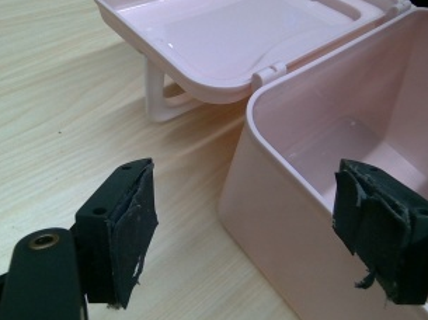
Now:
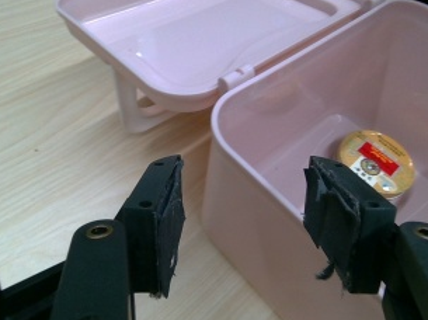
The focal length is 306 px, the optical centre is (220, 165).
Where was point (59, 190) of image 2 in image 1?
[81, 172]
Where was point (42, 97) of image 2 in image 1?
[66, 81]
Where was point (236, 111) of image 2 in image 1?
[266, 106]
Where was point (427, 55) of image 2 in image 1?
out of view
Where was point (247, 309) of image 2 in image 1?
[258, 296]
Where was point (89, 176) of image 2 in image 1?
[110, 160]
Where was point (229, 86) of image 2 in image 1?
[263, 81]
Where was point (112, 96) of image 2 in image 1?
[134, 84]
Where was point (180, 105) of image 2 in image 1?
[213, 97]
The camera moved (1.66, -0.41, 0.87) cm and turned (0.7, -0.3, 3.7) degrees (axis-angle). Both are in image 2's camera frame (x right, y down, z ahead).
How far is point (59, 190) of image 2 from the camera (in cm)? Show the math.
In image 1: (81, 172)
Lens distortion: small
With the camera's turn undone = (81, 172) rotated by (-0.7, 0.3, -3.7) degrees = (84, 185)
Disparity in x = 84 − 59 = 25 px
Pixels from centre = 84 − 220 = -136 px
Depth = (focal length × move right − pixels from centre × move ahead) ÷ disparity = (306 × 1.66 − (-136) × 0.87) ÷ 25 = (507.96 − (-118.32)) ÷ 25 = 626.28 ÷ 25 = 25.1 cm
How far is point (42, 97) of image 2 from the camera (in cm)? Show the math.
In image 1: (66, 81)
Lens distortion: small
With the camera's turn undone = (66, 81) rotated by (-0.7, 0.3, -3.7) degrees = (64, 95)
Disparity in x = 64 − 42 = 22 px
Pixels from centre = 64 − 220 = -156 px
Depth = (focal length × move right − pixels from centre × move ahead) ÷ disparity = (306 × 1.66 − (-156) × 0.87) ÷ 22 = (507.96 − (-135.72)) ÷ 22 = 643.68 ÷ 22 = 29.3 cm
